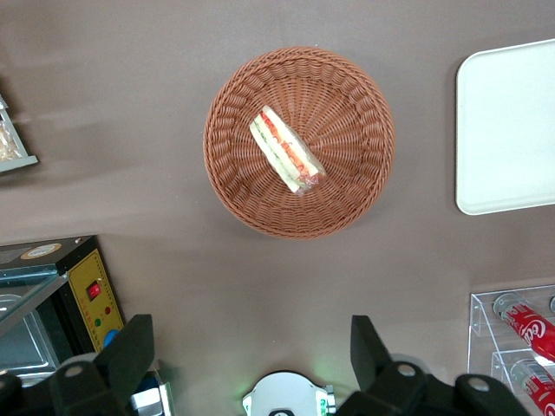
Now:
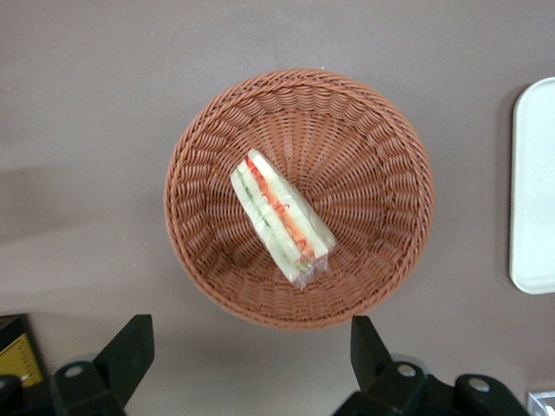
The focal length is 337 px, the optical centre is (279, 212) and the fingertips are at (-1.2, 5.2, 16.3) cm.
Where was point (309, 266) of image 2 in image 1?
[306, 181]
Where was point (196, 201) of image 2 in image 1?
[224, 145]
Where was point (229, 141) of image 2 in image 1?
[248, 100]
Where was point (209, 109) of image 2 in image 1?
[235, 76]
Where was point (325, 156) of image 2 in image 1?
[318, 111]
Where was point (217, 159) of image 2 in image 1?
[239, 114]
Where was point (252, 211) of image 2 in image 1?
[266, 149]
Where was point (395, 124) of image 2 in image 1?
[367, 86]
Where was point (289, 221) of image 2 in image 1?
[292, 153]
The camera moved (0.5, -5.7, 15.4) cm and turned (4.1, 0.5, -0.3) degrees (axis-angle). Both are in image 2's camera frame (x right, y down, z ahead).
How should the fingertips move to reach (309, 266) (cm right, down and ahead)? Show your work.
Same point in image 1: (306, 181)
Lens distortion: small
Corrected for the turn = (306, 181) rotated by (-4.1, -0.5, 0.3) degrees = (303, 205)
Disparity in y = 205 - 266 = -61 px
Pixels from centre = 205 - 212 = -7 px
Depth = (focal length * move down - pixels from centre * move ahead) / disparity = (337 * (-5.7) - (-7) * 15.4) / (-61) = (-1920.9 - (-107.8)) / (-61) = -1813.1 / (-61) = 29.7 cm
Right of the camera = (x - centre x) * depth / focal length = (309 - 279) * 29.7 / 337 = 2.6 cm
Down from the camera = (y - centre y) * depth / focal length = (266 - 212) * 29.7 / 337 = 4.8 cm
Offset = (right, down, depth) - fingertips = (2.6, 4.8, 29.7) - (-1.2, 5.2, 16.3) = (3.8, -0.4, 13.4) cm
If I closed now, would that point be between the fingertips? no
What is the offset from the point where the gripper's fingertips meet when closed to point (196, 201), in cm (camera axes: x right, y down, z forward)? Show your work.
Same point in image 1: (224, 145)
Lens distortion: small
Corrected for the turn = (224, 145) rotated by (-4.1, -0.5, 0.3) degrees = (222, 169)
Disparity in y = 169 - 201 = -32 px
Pixels from centre = 169 - 212 = -43 px
Depth = (focal length * move down - pixels from centre * move ahead) / disparity = (337 * (-5.7) - (-43) * 15.4) / (-32) = (-1920.9 - (-662.2)) / (-32) = -1258.7 / (-32) = 39.3 cm
Right of the camera = (x - centre x) * depth / focal length = (196 - 279) * 39.3 / 337 = -9.7 cm
Down from the camera = (y - centre y) * depth / focal length = (201 - 212) * 39.3 / 337 = -1.3 cm
Offset = (right, down, depth) - fingertips = (-9.7, -1.3, 39.3) - (-1.2, 5.2, 16.3) = (-8.5, -6.5, 23.0) cm
If I closed now, would that point be between the fingertips? no
